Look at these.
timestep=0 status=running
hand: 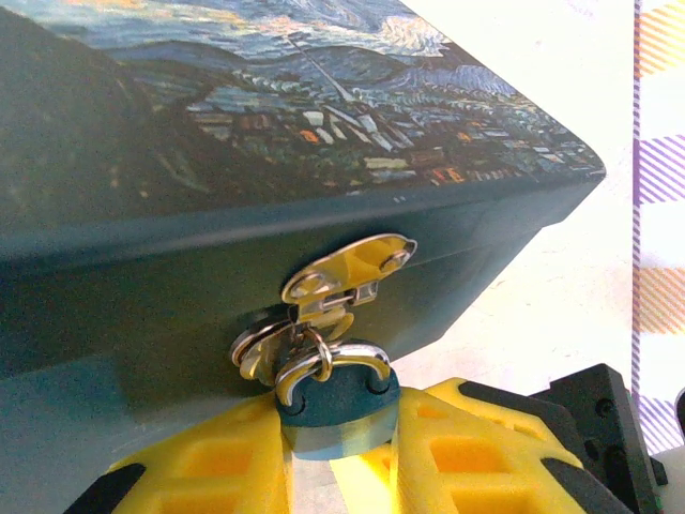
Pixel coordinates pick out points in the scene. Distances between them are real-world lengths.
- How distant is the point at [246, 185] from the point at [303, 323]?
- 1.1 inches.
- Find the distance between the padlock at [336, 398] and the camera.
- 3.1 inches.
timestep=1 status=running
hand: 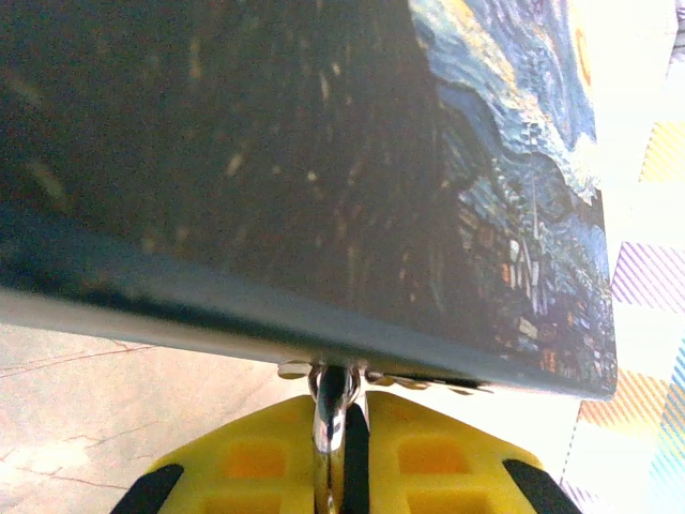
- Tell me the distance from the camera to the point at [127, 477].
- 5.4 inches.
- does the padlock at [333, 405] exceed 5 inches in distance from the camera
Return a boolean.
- False
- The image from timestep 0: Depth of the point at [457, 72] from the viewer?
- 4.3 inches.
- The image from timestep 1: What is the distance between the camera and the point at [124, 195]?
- 1.4 inches.
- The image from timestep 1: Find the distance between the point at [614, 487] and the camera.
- 21.9 inches.
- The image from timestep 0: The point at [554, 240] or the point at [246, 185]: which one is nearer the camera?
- The point at [246, 185].
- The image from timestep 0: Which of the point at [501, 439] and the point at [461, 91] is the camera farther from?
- The point at [461, 91].
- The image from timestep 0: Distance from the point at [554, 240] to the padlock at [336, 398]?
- 14.5 inches.
